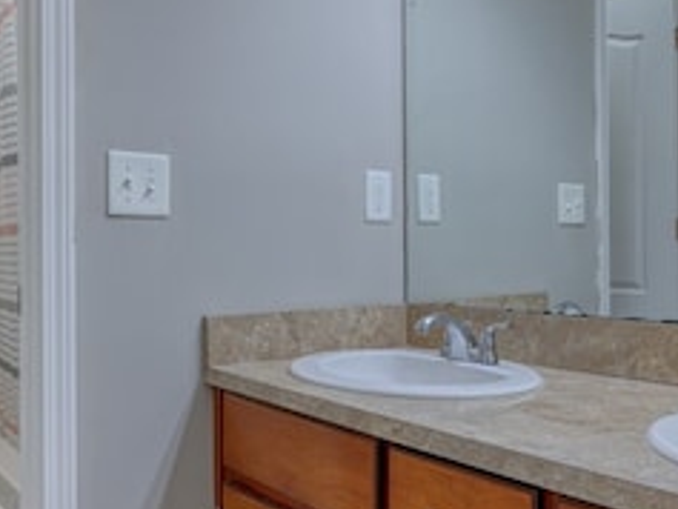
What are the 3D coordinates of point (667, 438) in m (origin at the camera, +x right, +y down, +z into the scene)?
(0.37, 0.21, 0.88)

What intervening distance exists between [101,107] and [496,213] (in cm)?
88

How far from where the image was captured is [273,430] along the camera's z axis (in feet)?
4.39

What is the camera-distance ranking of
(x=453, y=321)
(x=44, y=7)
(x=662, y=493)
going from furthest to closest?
1. (x=453, y=321)
2. (x=44, y=7)
3. (x=662, y=493)

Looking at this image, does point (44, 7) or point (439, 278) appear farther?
point (439, 278)

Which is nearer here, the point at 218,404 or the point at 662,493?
the point at 662,493

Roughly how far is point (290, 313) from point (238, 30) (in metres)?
0.58

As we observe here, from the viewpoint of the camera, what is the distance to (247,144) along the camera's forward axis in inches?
62.2

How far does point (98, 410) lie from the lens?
4.63 feet

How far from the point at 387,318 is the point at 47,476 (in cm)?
80

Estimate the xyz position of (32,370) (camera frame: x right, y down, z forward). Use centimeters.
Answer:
(-53, 20, 136)

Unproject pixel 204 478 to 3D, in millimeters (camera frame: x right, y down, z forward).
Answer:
(-267, 447, 1546)

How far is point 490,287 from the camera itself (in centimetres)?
175

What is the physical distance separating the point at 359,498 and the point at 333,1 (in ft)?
3.52

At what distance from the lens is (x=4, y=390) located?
7.01 feet

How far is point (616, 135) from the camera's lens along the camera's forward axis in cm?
154

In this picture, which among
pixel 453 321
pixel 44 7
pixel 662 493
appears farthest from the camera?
pixel 453 321

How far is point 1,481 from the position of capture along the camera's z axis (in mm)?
2015

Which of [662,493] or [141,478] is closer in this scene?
[662,493]

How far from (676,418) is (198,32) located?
109 centimetres

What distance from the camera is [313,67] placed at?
1.68m

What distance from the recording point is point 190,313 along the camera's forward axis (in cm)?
151

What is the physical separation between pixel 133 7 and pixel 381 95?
1.95ft
